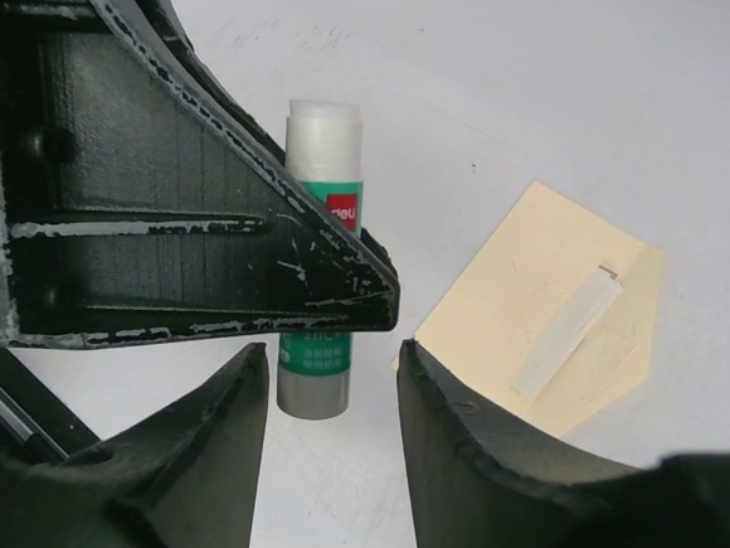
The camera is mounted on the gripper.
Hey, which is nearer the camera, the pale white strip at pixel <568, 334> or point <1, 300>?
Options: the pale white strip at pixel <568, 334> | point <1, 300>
point <1, 300>
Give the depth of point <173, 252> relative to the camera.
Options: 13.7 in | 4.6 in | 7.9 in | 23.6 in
4.6 in
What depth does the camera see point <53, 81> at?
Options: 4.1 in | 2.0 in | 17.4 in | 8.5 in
4.1 in
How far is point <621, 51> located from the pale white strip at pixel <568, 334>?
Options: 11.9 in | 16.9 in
11.9 in
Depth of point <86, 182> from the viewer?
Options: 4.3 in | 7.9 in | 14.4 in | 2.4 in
4.3 in
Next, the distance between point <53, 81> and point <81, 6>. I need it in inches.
0.6 in
